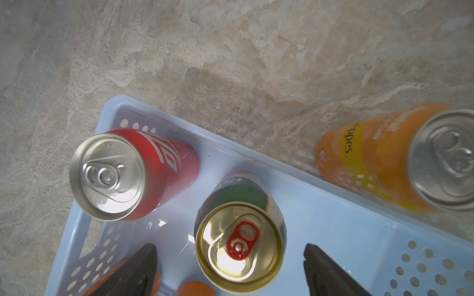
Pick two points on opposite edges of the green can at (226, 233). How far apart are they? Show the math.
Physical size ≈ 5.9 cm
Edge pixels: (194, 236), (285, 228)
Size in the image = √((285 - 194)² + (236 - 228)²) = 91 px
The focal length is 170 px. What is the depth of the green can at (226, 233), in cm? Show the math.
Depth = focal length · physical size / size in the image = 170 · 5.9 / 91 = 11.0 cm
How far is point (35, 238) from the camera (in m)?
0.253
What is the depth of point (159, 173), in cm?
11.9
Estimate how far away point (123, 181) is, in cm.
11.1
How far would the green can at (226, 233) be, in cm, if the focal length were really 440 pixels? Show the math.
Depth = focal length · physical size / size in the image = 440 · 5.9 / 91 = 28.5 cm
